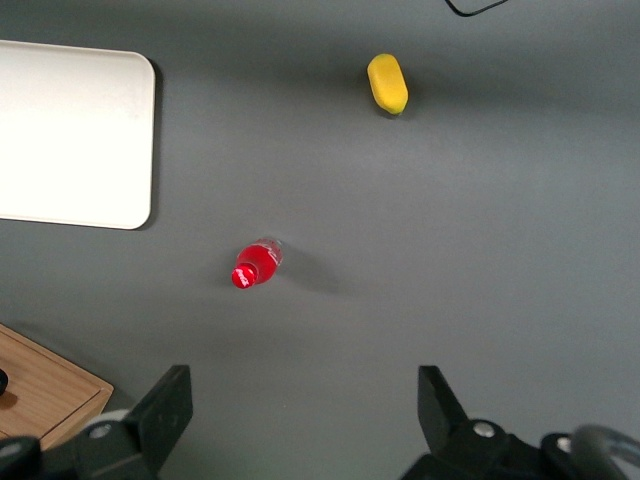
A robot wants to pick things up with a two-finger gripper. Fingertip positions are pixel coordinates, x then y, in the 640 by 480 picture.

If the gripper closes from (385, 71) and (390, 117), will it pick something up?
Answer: No

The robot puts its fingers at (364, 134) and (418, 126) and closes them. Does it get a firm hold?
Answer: No

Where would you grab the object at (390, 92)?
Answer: [[361, 99], [411, 78]]

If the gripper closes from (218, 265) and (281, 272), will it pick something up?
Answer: Yes

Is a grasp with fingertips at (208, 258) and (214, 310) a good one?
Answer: No

